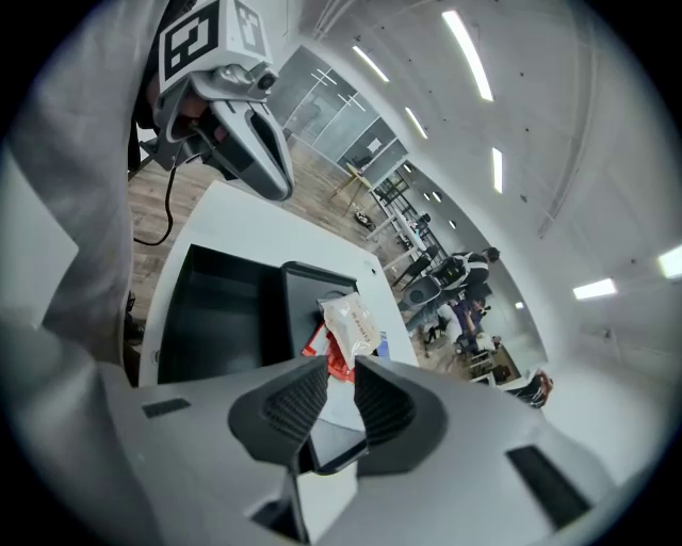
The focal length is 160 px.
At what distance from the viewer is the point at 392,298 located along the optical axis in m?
0.55

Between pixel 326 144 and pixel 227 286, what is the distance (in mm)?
5123

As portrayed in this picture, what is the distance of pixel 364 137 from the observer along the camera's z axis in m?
3.88

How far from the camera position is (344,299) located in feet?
0.75

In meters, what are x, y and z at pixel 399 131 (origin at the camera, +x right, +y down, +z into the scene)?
(1.764, -4.541, 3.901)

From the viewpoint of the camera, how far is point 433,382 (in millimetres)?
61

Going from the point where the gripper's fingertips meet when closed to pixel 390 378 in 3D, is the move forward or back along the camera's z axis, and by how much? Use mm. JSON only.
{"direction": "back", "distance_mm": 36}

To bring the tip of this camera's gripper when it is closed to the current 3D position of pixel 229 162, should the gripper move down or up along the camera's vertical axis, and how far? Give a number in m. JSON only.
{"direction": "up", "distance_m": 0.146}

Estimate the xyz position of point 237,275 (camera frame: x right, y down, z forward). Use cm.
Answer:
(-14.2, 0.0, 19.3)

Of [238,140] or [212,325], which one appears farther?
[212,325]

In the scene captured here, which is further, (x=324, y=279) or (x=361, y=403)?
(x=324, y=279)

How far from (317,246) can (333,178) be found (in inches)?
155.56

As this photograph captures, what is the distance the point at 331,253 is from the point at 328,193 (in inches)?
113.52

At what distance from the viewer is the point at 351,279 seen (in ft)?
0.90

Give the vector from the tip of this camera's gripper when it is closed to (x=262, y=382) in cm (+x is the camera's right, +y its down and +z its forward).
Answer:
(-3.1, -0.2, -4.3)

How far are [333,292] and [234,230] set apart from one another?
0.683 ft

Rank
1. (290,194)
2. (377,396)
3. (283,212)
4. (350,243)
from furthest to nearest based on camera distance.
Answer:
1. (350,243)
2. (283,212)
3. (290,194)
4. (377,396)

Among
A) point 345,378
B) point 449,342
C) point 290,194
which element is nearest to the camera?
point 290,194

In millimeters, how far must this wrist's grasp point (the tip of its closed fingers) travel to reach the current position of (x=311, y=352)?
66

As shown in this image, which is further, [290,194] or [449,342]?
[449,342]

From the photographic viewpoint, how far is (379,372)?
7.8 cm

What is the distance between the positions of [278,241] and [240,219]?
0.09m

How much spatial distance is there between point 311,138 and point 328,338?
5.12 m

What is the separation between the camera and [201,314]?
0.484 ft

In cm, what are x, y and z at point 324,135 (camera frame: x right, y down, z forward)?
(-50.5, -382.5, 356.2)

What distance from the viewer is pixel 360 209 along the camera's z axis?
3581mm

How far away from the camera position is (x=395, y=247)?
3857 mm
